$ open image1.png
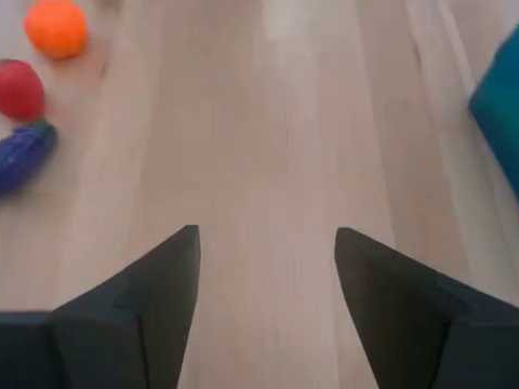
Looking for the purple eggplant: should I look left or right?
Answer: Left.
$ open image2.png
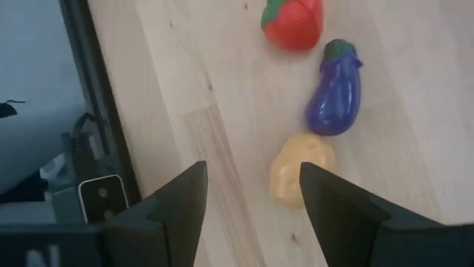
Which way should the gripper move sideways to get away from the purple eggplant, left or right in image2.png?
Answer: Left.
